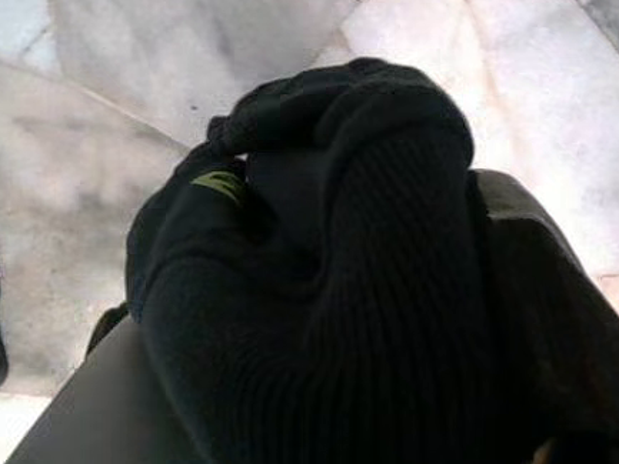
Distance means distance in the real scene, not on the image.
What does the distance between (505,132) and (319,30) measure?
0.779ft

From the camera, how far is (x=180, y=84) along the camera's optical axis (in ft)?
2.022

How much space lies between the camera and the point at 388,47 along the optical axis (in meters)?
0.623

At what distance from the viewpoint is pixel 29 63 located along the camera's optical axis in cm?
60.9

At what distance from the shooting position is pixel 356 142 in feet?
0.212

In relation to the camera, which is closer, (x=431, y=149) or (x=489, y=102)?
(x=431, y=149)

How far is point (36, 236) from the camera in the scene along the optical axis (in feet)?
2.066

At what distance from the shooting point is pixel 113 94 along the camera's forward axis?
61.5 cm

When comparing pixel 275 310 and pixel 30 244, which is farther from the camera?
pixel 30 244

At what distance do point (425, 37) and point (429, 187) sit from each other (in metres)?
0.612

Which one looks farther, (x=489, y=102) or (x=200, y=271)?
(x=489, y=102)

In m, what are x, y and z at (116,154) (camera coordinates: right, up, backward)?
(-0.202, 0.082, -0.622)

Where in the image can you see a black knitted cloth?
(322, 339)

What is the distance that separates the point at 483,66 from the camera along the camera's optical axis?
0.633m

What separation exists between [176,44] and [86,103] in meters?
0.112

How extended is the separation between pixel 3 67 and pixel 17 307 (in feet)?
0.820

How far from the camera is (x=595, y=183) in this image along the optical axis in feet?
2.157

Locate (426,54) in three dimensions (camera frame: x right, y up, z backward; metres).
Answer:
(0.130, 0.197, -0.627)

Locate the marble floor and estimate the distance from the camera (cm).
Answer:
[79, 37], 60.7 cm
